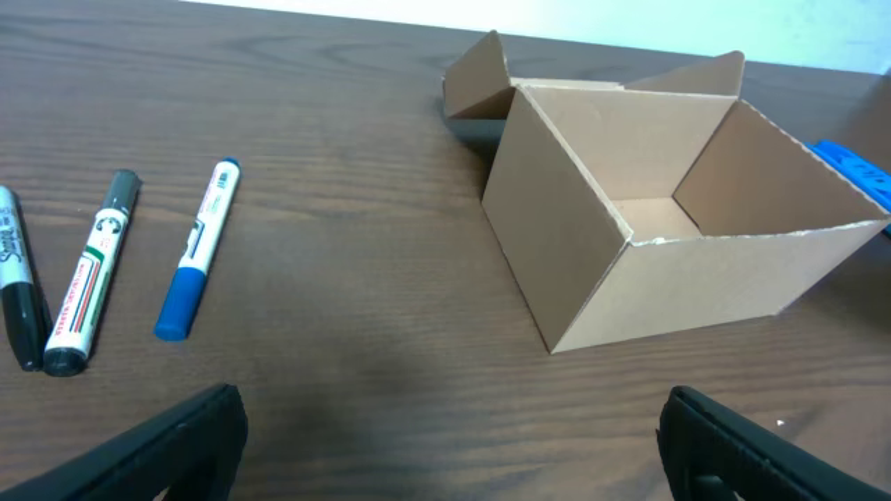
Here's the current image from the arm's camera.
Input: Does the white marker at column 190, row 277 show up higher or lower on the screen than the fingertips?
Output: Higher.
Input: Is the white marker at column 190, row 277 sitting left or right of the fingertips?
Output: left
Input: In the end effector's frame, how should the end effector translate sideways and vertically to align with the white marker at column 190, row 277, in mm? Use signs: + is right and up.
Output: [-139, -47]
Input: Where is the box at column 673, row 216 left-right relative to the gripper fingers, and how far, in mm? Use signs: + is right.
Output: +193
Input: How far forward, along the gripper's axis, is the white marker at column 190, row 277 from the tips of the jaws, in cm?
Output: 14.0
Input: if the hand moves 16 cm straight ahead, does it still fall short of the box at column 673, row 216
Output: Yep.
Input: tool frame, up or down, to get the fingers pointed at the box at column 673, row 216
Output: down
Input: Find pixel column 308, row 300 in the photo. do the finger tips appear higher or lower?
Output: Lower.
